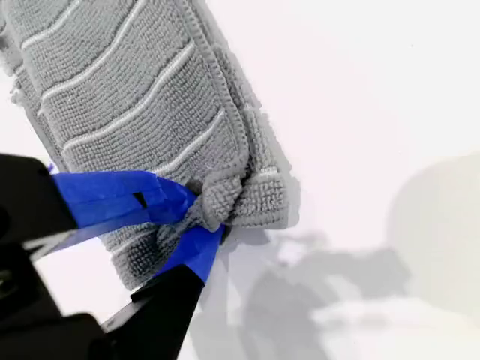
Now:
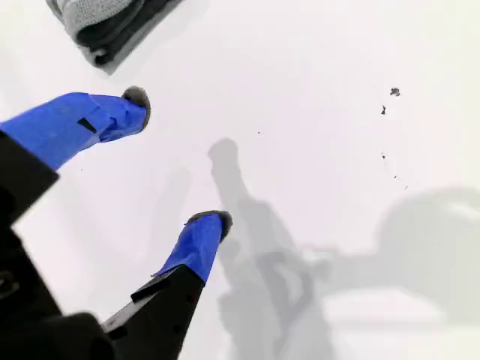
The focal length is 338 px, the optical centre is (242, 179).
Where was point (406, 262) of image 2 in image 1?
out of view
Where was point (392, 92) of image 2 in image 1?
out of view
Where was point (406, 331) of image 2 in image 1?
out of view
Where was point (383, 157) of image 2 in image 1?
out of view
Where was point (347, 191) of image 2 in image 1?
out of view
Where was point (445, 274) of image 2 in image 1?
out of view
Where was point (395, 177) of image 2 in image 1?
out of view
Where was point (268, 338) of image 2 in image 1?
out of view
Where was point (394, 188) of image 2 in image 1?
out of view
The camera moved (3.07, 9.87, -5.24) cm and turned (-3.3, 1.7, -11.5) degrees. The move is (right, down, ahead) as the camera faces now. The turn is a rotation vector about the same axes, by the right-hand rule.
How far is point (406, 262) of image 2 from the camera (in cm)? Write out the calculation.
In image 1: out of view, so can't triangulate
Depth ≈ 15.7 cm
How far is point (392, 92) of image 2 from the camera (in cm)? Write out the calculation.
In image 1: out of view, so can't triangulate
Depth ≈ 15.0 cm
